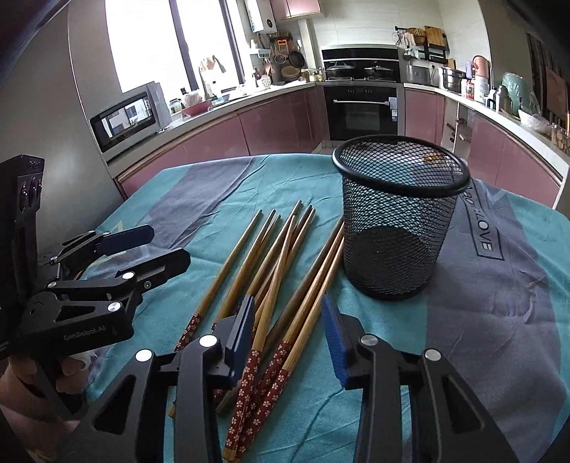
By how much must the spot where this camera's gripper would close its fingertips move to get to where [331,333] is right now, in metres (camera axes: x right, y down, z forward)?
(0.019, 0.002, -0.038)

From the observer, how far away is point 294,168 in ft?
1.033

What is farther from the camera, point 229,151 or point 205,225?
point 229,151

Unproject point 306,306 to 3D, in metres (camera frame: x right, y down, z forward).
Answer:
(0.015, 0.043, 0.152)

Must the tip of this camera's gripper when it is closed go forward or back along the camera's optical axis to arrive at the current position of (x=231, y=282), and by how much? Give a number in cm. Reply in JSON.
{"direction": "forward", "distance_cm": 5.8}

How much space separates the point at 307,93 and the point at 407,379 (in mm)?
2274

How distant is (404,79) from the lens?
148.7 cm

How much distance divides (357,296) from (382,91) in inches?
87.05

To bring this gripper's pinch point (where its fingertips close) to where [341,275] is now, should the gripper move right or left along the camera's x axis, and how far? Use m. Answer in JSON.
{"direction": "right", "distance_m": 0.043}

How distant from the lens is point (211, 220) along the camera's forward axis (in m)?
0.263

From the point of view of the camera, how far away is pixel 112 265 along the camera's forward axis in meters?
0.240

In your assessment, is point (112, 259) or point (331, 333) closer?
point (331, 333)

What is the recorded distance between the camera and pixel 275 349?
13.6 centimetres

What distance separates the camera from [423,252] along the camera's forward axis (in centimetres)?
11.5

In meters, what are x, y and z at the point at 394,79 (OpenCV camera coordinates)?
(1.088, -1.679, 1.510)

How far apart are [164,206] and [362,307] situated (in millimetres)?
337

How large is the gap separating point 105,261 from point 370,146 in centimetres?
37.3

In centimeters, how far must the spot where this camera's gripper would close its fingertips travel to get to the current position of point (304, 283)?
4.3

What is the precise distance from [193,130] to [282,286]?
0.848 meters

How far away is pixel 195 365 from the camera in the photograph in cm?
6.4

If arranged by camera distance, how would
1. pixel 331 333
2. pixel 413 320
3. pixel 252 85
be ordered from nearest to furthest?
pixel 331 333
pixel 413 320
pixel 252 85

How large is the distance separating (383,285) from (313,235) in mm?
91

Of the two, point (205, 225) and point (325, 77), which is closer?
point (205, 225)

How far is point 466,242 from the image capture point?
16.2 cm

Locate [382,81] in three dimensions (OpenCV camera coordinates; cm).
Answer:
(91.1, -156.1, 147.3)

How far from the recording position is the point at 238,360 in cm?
7.5

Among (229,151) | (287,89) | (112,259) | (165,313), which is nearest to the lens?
(165,313)
